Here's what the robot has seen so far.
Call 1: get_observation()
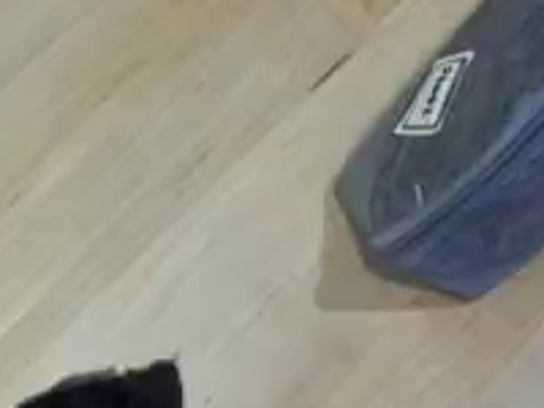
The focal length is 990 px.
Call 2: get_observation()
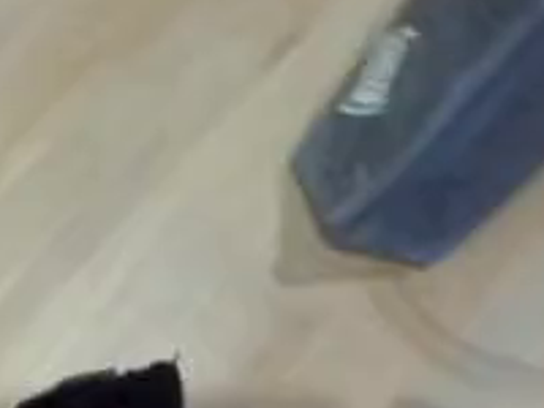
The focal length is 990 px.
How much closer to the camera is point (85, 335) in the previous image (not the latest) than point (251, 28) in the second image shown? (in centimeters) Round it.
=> 7 cm.
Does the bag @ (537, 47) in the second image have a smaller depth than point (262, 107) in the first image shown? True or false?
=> True.
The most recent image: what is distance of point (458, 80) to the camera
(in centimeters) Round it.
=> 36 cm.
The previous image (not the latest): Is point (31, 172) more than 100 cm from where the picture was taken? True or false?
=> False.
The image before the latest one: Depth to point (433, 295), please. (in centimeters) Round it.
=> 41 cm.
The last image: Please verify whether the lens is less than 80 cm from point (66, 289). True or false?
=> True.
